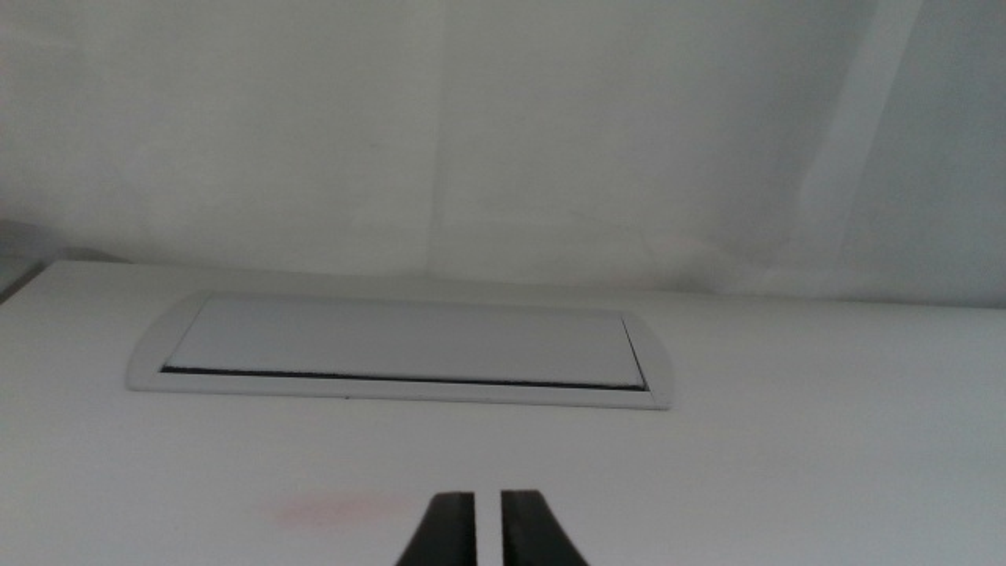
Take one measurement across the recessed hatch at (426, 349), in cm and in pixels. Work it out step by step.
Real span: about 34.1 cm
Edge pixels: (141, 340), (663, 358)
Apparent span = sqrt((663 - 141)^2 + (358 - 340)^2) = 522 px
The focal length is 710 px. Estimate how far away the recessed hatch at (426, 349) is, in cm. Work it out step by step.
Depth = focal length * real span / apparent span = 710 * 34.1 / 522 = 46.4 cm
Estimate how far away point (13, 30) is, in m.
0.47
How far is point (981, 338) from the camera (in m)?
0.55
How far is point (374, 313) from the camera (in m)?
0.51
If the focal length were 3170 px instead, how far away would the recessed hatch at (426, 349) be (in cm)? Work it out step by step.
Depth = focal length * real span / apparent span = 3170 * 34.1 / 522 = 207.1 cm
